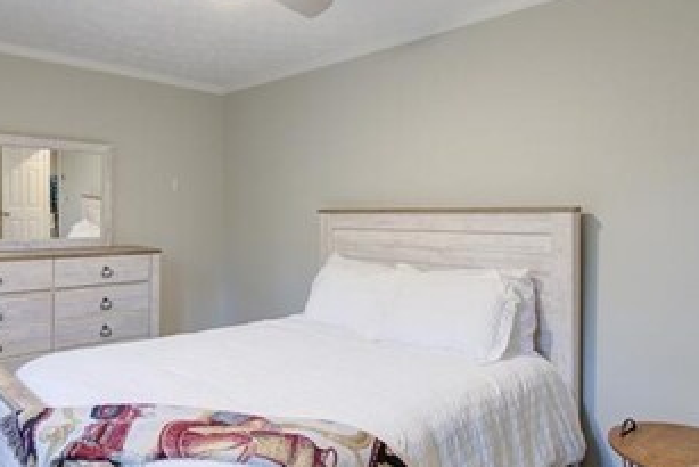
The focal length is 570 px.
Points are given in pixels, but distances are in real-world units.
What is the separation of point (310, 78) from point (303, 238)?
113cm

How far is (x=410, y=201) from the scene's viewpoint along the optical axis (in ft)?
11.3

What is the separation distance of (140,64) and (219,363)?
2.54m

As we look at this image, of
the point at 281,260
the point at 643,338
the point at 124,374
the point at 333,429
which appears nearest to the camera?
the point at 333,429

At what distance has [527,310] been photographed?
268cm

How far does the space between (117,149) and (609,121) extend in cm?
314

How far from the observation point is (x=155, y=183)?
168 inches

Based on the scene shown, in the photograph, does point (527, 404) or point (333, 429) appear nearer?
point (333, 429)

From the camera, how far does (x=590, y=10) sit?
271 centimetres

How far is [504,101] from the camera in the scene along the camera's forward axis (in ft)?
9.88

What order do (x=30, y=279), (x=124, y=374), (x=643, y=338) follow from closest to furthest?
(x=124, y=374) → (x=643, y=338) → (x=30, y=279)

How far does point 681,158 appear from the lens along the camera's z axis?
2502 millimetres

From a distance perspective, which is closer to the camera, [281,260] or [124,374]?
[124,374]

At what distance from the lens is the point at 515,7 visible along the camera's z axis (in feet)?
9.57

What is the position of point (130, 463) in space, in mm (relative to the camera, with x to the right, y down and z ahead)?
(-557, 573, 1412)

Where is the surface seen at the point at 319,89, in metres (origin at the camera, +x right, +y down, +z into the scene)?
(-0.23, -1.00, 3.92)

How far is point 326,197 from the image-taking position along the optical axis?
12.8 ft

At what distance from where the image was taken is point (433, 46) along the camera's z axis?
3.28m

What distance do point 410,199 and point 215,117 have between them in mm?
2071

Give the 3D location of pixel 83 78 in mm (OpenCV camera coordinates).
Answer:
(-1877, -1088, 3756)

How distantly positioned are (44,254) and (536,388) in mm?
2823

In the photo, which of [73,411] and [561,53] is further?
[561,53]

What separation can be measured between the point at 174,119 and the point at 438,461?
3.39m
